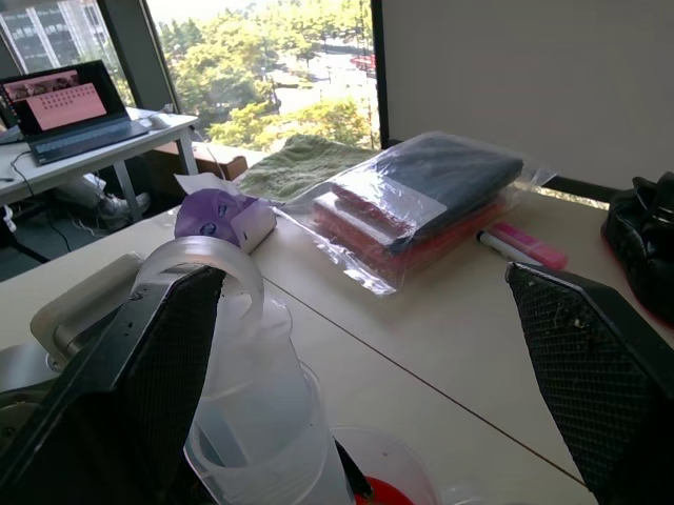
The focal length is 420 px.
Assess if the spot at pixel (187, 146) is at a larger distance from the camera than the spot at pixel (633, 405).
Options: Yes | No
Yes
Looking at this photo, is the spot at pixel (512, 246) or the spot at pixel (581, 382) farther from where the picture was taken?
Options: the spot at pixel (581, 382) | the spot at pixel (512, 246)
the spot at pixel (512, 246)
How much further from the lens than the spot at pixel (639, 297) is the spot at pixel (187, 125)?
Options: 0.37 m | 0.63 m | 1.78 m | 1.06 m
1.06 m
